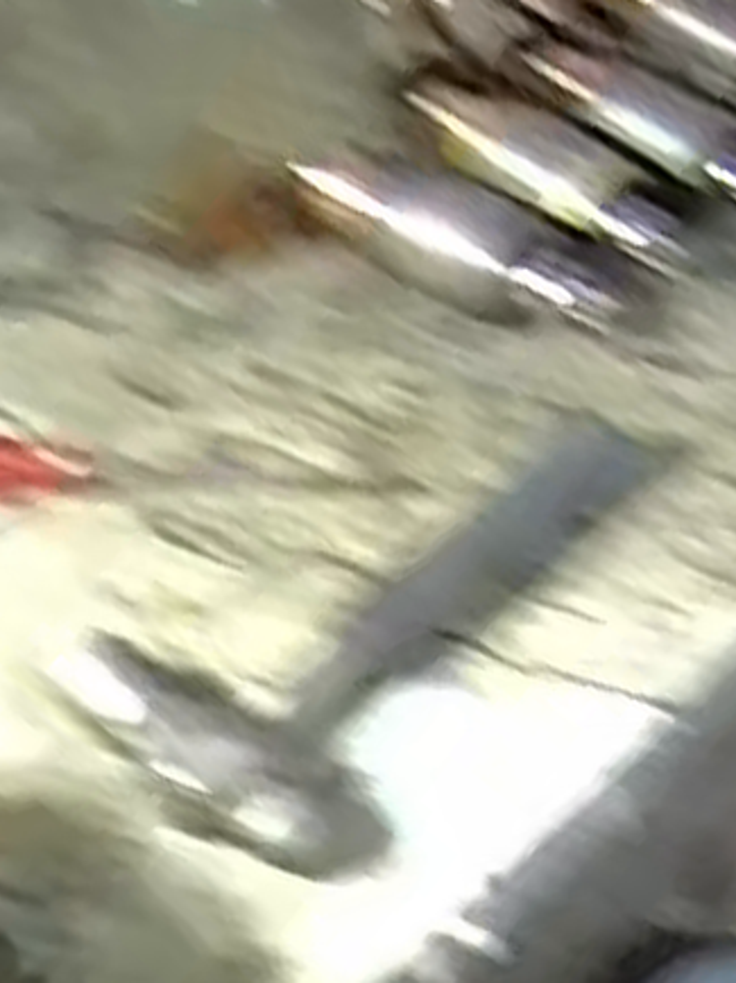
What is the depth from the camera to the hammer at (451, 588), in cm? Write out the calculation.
Edge pixels: (84, 711), (664, 460)
Physical size parallel to the image plane: about 23.5 cm
Size in pixels = sqrt((664 - 84)^2 + (711 - 460)^2) = 632 px
Focal length: about 1790 px
Distance from the camera = focal length * physical size / size in pixels = 1790 * 23.5 / 632 = 66.6 cm
